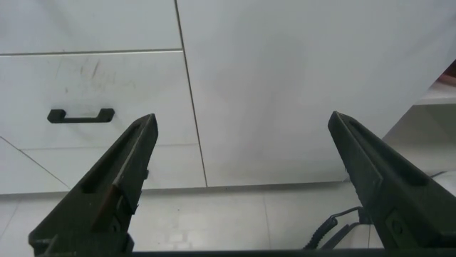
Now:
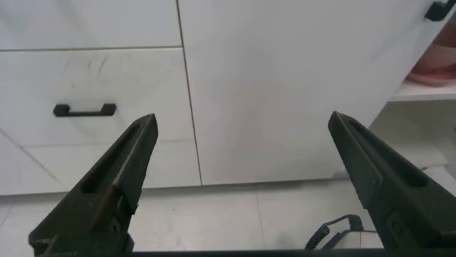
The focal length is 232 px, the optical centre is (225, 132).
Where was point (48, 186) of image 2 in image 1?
[51, 186]
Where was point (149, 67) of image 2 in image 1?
[147, 71]
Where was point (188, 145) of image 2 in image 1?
[192, 149]
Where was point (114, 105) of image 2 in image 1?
[112, 110]
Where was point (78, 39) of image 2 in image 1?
[68, 42]
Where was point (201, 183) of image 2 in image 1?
[206, 184]
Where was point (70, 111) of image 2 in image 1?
[66, 116]
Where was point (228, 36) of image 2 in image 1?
[234, 37]
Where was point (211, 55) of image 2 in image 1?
[215, 58]
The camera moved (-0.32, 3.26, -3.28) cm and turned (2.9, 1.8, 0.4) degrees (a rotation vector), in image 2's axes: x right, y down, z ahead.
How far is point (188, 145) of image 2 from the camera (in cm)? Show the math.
Match in image 1: (192, 149)
Lens distortion: small
With the camera's turn undone = (192, 149) rotated by (-2.9, -1.8, -0.4) degrees = (185, 161)
Parallax in y = 161 − 145 = 16 px
Pixels from centre = 161 − 132 = 29 px
Depth = (focal length × move down − pixels from centre × move ahead) ÷ parallax = (232 × 3.26 − 29 × (-3.28)) ÷ 16 = (756.32 − (-95.12)) ÷ 16 = 851.44 ÷ 16 = 53.2 cm
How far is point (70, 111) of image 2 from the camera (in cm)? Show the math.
Match in image 1: (66, 116)
Lens distortion: small
With the camera's turn undone = (66, 116) rotated by (-2.9, -1.8, -0.4) degrees = (55, 129)
Parallax in y = 129 − 111 = 18 px
Pixels from centre = 129 − 132 = -3 px
Depth = (focal length × move down − pixels from centre × move ahead) ÷ parallax = (232 × 3.26 − (-3) × (-3.28)) ÷ 18 = (756.32 − 9.84) ÷ 18 = 746.48 ÷ 18 = 41.5 cm
